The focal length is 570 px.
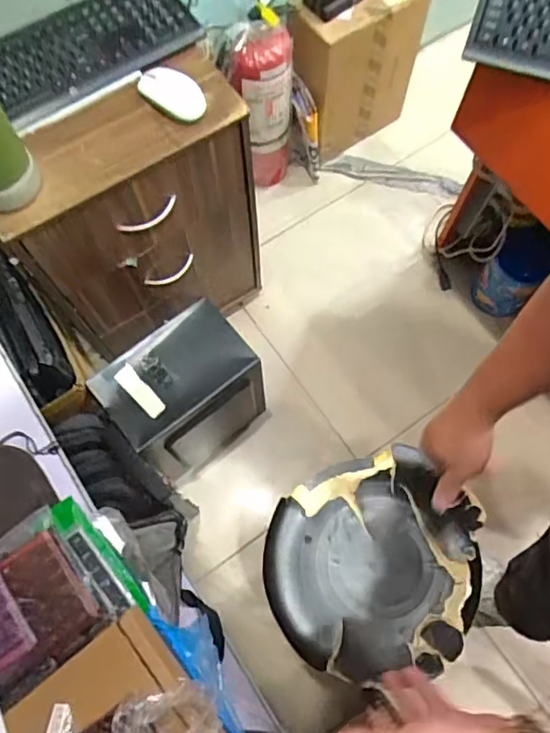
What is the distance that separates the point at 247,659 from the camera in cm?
112.2

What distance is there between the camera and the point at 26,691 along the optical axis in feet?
1.832

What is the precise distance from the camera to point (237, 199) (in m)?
1.158

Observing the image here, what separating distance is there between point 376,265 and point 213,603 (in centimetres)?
89.4

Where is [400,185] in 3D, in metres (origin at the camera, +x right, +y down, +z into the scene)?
(0.332, -0.478, 1.498)

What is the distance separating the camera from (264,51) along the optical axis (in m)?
1.118

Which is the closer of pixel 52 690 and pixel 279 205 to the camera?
pixel 52 690

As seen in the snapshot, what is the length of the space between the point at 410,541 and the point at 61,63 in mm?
855

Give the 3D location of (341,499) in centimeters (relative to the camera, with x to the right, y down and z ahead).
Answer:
(9.7, 19.5, 82.6)

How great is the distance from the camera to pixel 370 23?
1214 mm

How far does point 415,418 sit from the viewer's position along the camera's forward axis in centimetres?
134.0

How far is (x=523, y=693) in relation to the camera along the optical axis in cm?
115.4

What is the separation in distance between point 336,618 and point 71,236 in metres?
0.668

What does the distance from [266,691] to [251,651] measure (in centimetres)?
7.7

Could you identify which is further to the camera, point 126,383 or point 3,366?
point 126,383

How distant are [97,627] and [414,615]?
1.385 ft

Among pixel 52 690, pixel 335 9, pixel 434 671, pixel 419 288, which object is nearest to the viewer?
pixel 52 690

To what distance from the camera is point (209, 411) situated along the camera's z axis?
3.320 ft

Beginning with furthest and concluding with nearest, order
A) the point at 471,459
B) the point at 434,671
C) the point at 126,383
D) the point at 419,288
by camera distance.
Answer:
the point at 419,288
the point at 126,383
the point at 434,671
the point at 471,459

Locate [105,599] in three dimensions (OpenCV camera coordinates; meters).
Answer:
(-0.180, 0.249, 0.605)

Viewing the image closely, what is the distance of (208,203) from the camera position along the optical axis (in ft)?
3.615

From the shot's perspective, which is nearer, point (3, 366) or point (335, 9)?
point (3, 366)

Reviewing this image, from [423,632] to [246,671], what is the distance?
1.607 ft
